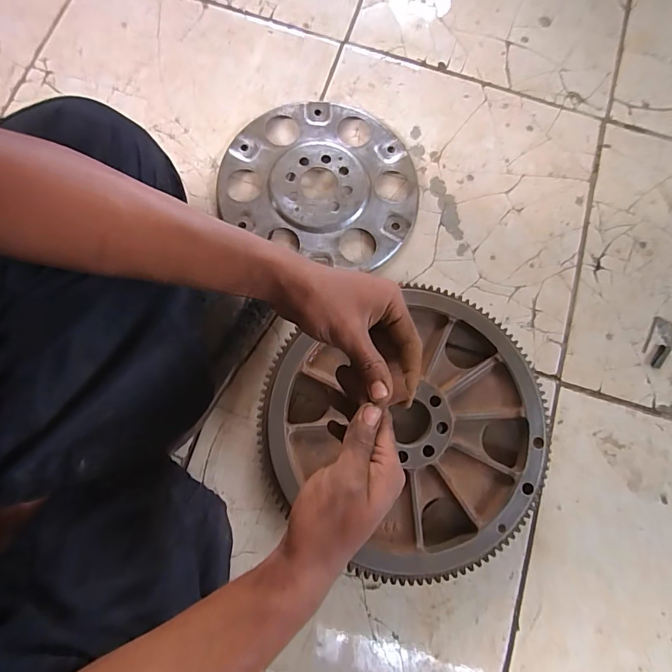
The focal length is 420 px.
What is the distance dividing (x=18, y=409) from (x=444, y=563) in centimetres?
41.8

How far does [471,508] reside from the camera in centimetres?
44.5

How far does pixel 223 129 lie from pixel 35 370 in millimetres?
409

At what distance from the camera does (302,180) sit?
1.860 ft

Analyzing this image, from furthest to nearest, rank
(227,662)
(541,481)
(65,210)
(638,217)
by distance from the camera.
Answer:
(638,217) > (541,481) > (65,210) > (227,662)

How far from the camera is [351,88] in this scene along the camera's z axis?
61.2 centimetres

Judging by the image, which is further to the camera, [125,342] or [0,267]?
[125,342]

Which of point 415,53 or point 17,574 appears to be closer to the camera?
point 17,574

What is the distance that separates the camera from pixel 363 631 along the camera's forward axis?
447 millimetres

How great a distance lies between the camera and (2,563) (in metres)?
0.334

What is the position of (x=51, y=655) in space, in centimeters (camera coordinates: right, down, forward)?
(-18.8, 21.1, 27.5)

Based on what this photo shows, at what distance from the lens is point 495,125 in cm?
60.8

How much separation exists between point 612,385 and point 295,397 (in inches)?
15.56

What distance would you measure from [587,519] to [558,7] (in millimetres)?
741

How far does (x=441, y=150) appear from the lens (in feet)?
1.942

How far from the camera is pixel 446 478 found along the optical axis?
451 mm

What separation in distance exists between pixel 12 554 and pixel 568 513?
0.552 meters

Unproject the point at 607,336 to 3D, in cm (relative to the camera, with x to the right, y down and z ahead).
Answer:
(35.0, 0.0, 53.6)

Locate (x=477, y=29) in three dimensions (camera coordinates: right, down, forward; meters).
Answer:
(0.216, -0.470, 0.638)

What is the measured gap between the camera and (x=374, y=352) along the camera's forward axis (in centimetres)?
31.6

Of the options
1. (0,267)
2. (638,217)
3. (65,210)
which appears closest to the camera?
(65,210)

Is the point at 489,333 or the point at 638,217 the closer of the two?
the point at 489,333
